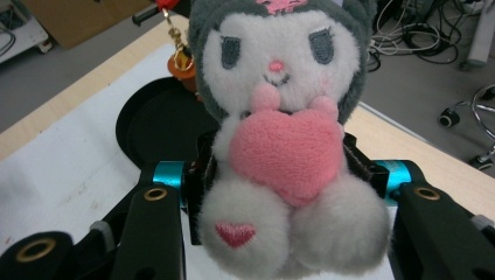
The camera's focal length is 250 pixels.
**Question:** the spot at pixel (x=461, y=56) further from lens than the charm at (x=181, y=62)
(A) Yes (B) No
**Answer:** (A) Yes

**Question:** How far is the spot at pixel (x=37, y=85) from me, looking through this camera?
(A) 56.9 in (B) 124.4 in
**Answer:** (A) 56.9 in

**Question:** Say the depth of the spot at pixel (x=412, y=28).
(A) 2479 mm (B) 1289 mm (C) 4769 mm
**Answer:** (B) 1289 mm

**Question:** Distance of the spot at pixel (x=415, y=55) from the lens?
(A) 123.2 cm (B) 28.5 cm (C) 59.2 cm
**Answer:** (A) 123.2 cm

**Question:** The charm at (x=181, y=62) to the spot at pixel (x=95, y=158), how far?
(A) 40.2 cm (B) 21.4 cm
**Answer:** (B) 21.4 cm

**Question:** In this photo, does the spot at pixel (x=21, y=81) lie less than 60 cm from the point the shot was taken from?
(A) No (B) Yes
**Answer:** (A) No

